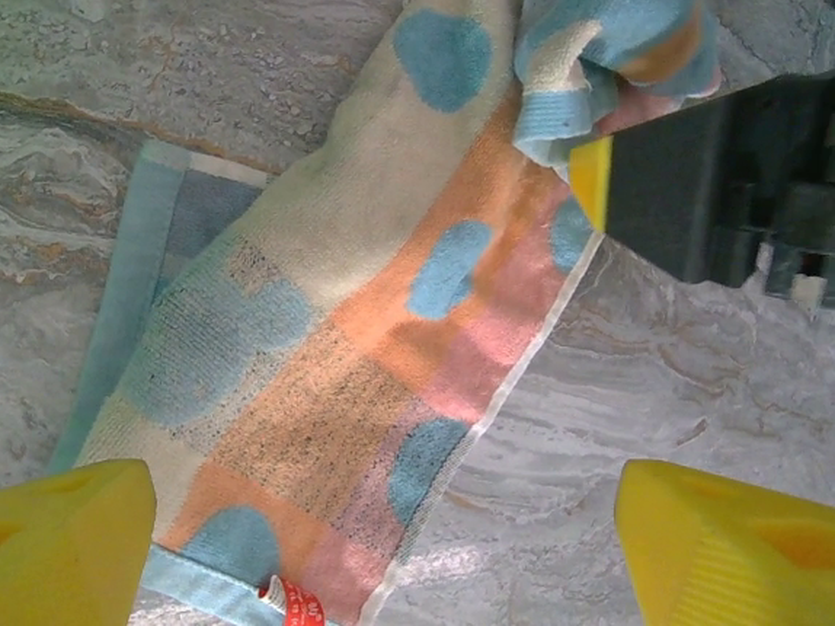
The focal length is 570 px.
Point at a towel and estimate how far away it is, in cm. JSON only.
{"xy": [316, 331], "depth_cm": 19.7}
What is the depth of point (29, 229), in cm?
18.1
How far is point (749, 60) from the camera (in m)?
0.32
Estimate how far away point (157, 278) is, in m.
0.20
